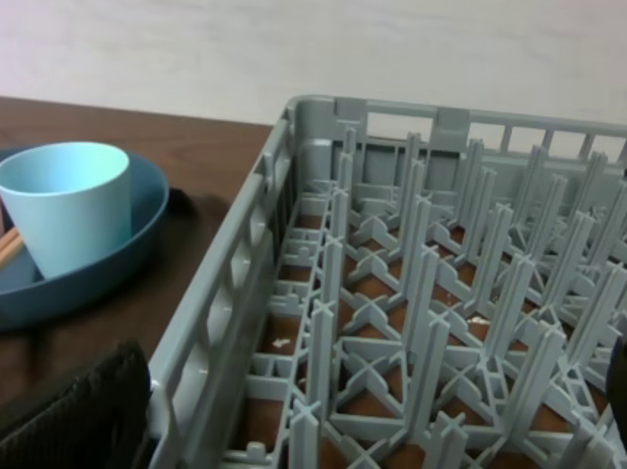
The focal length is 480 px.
As viewed by the camera, the gripper fingers sit, relative to the blue cup, on the right.
Keeping the gripper fixed, to line up with it the blue plate seen at (24,299) would have to be pushed in this view to the right.
Vertical direction of the blue cup from the blue plate seen at (24,299) in the frame: up
